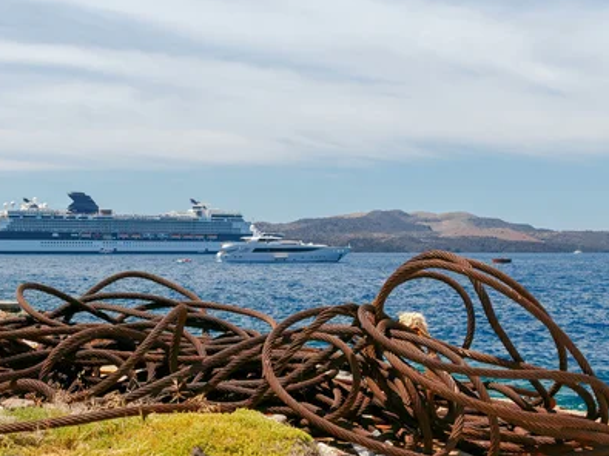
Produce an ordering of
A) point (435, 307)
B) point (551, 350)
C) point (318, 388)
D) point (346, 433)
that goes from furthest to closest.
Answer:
point (435, 307)
point (551, 350)
point (318, 388)
point (346, 433)

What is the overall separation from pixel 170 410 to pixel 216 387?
609 millimetres

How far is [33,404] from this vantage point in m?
5.14

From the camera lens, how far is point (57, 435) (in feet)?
14.5

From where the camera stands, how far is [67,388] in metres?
5.67

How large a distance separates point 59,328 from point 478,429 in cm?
286

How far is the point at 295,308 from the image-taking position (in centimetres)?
3712

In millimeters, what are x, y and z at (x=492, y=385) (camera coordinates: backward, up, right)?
(-6475, -1181, 1398)

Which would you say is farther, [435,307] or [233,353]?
[435,307]

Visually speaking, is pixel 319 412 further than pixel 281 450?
Yes

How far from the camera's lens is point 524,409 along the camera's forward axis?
234 inches

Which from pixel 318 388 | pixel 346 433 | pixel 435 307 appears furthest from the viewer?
pixel 435 307

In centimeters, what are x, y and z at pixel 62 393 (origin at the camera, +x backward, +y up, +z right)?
(-517, -102, -149)

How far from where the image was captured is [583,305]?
4461cm

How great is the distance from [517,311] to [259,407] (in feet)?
118

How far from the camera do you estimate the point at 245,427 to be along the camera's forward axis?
439cm

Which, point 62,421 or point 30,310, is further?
point 30,310

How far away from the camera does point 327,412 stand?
559 cm

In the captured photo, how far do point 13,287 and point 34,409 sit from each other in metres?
48.8

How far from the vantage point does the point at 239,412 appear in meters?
4.76

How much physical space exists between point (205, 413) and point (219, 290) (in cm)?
4960

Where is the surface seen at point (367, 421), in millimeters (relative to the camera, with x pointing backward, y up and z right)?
(-5766, -1300, 423)

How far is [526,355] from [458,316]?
1275 cm
